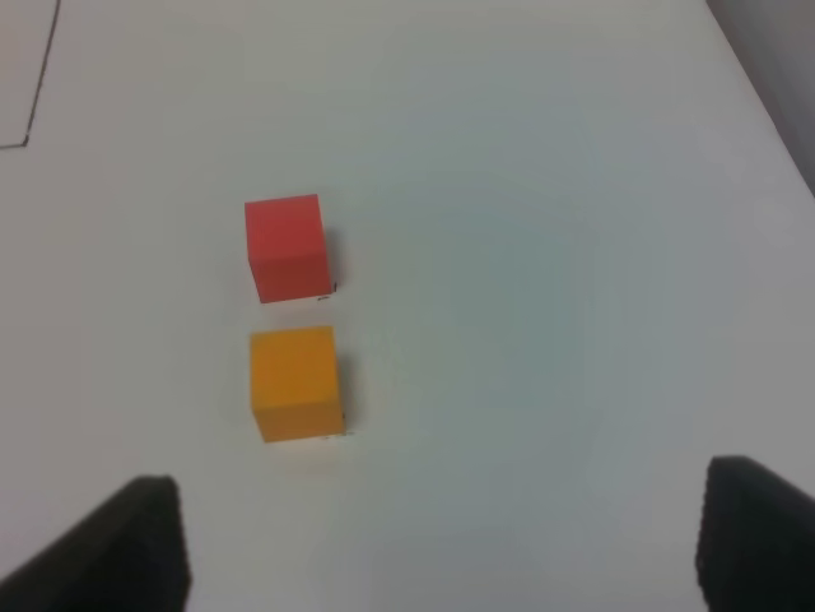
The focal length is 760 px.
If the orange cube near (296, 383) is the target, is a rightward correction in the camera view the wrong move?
yes
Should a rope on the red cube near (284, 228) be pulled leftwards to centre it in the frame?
no
